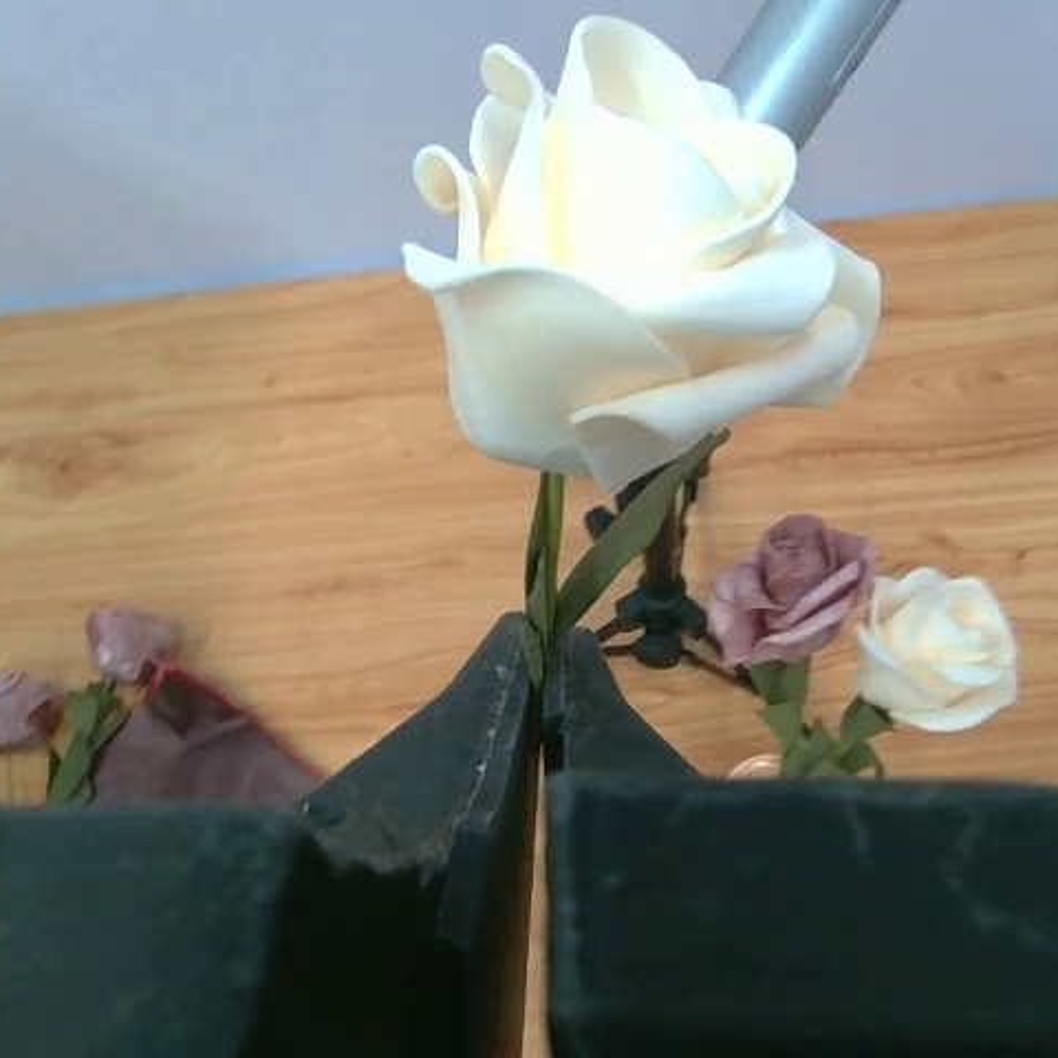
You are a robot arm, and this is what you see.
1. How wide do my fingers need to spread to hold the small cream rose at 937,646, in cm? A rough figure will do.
Approximately 4 centimeters.
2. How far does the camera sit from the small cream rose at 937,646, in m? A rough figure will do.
Depth: 0.25 meters.
